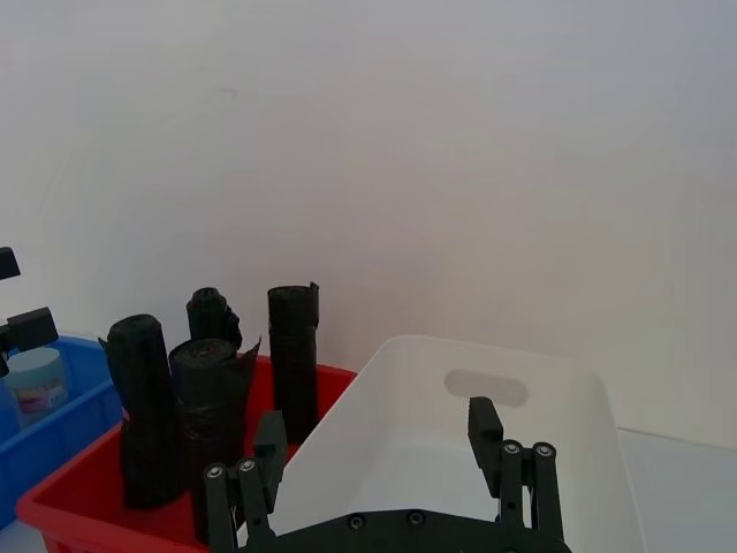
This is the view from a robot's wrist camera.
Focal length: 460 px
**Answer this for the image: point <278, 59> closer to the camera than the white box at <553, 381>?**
nope

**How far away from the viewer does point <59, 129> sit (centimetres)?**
59.8 centimetres from the camera.

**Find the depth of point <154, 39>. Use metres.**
About 0.520 metres from the camera.

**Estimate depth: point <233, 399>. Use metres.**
I'd say 0.319 metres.

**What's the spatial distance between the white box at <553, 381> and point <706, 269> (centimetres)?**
That's roughly 18.3 centimetres.

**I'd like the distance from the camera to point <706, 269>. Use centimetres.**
Roughly 42.7 centimetres from the viewpoint.

